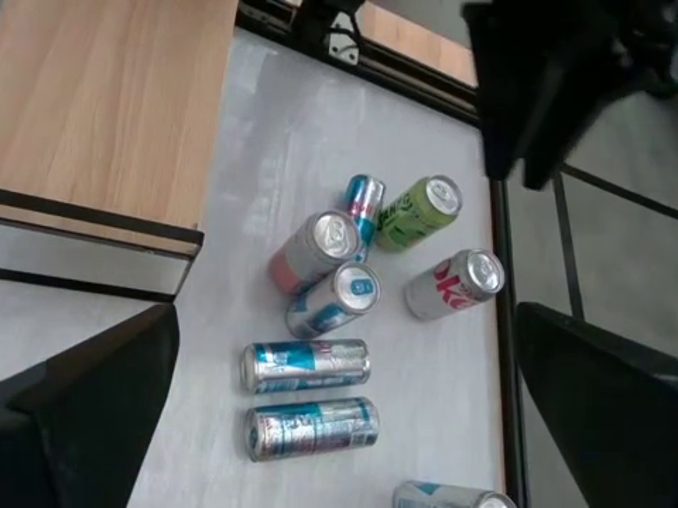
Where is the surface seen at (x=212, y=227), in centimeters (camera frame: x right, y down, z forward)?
(-15.5, -3.2, 55.2)

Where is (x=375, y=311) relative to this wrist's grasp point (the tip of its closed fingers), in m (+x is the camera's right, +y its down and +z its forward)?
(0.044, 0.057, 0.500)

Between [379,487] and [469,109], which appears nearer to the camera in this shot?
[379,487]

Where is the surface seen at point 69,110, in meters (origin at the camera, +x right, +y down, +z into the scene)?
(-0.227, -0.121, 0.369)

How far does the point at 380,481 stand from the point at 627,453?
1.641 feet

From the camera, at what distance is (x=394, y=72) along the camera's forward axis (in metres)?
0.78

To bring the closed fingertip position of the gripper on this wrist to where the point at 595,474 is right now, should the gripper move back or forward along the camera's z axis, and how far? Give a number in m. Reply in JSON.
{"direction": "back", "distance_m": 0.022}

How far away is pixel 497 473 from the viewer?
23.53 inches

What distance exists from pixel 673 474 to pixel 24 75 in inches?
18.26

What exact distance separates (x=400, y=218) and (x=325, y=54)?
0.32m

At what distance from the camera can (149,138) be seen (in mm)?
392

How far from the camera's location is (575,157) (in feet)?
8.03

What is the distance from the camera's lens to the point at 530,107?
211mm

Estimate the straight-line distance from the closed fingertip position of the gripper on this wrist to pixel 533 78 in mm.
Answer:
160

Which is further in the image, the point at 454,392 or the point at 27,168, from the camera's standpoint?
the point at 454,392

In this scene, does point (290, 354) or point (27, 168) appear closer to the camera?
point (27, 168)

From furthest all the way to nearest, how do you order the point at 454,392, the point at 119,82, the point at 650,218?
the point at 650,218, the point at 454,392, the point at 119,82

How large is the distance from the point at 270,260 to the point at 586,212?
2.21 m

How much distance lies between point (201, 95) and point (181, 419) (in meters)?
0.33

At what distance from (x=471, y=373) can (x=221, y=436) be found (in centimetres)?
34.7

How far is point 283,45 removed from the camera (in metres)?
0.71

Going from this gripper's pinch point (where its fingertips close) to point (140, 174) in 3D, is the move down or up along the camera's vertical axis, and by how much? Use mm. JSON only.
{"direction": "up", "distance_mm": 87}

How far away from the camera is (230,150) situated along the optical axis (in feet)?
1.98

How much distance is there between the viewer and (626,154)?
266.7cm

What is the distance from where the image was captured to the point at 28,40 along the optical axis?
14.75 inches

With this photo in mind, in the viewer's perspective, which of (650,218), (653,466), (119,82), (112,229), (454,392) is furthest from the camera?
(650,218)

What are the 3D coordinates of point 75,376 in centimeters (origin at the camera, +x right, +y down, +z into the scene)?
(-3.9, 1.8, 6.5)
